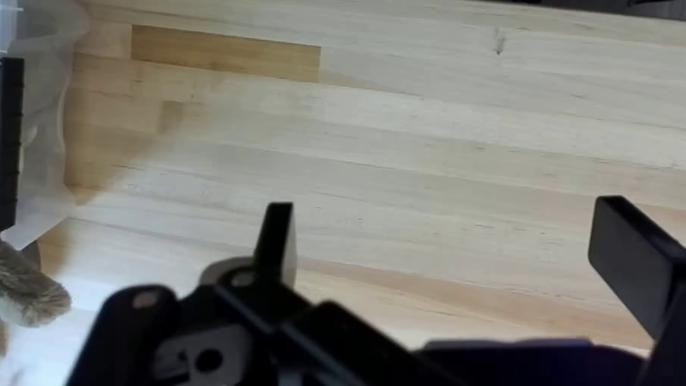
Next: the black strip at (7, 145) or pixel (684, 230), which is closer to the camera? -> The black strip at (7, 145)
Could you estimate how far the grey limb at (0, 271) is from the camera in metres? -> Roughly 0.411m
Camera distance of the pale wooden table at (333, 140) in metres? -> Roughly 0.515m
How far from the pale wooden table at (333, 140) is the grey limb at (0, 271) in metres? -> Roughly 0.286m
